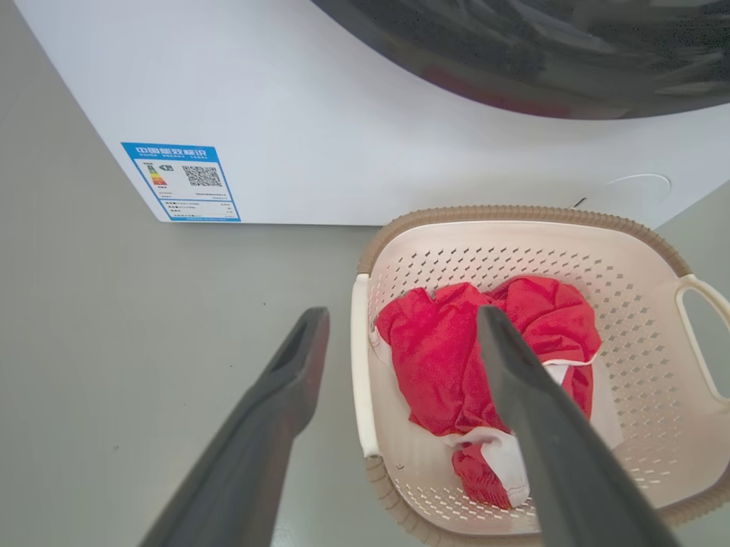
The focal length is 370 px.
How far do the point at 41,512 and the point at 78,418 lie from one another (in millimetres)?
84

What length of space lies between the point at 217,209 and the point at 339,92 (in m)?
0.220

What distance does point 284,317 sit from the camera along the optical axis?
1.474 ft

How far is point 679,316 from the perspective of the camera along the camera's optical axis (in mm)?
318

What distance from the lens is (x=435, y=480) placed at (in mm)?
347

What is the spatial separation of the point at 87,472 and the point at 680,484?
535 mm

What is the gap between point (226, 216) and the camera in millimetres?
436

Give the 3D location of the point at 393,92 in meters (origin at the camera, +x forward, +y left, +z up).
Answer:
(0.263, -0.020, 0.132)

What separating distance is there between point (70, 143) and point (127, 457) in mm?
420

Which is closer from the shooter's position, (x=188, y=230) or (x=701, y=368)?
(x=701, y=368)

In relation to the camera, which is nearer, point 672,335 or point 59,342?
point 672,335

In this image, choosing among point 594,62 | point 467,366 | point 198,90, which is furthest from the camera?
point 467,366

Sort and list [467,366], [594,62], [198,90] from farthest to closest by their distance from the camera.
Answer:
[467,366] → [198,90] → [594,62]

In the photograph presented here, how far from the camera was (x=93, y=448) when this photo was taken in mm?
386

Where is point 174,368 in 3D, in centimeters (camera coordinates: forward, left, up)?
(42.3, 20.4, -10.2)

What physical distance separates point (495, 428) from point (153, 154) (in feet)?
1.266

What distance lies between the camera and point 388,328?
419 millimetres

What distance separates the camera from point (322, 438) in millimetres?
401

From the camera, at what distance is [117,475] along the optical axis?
377mm

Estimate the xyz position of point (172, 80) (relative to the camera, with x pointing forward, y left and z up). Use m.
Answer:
(0.262, 0.132, 0.133)

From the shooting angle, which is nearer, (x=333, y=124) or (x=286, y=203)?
(x=333, y=124)

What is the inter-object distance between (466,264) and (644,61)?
9.26 inches

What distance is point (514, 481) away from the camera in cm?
29.9
